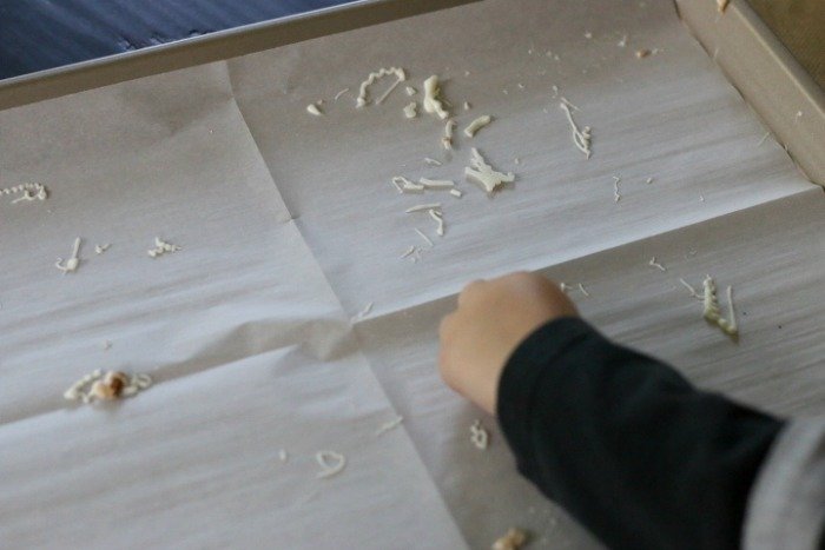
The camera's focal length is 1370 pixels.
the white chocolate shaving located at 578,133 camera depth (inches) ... 28
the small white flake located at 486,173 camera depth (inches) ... 27
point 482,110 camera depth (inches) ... 28
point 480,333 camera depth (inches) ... 24
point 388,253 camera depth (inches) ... 26
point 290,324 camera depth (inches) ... 25
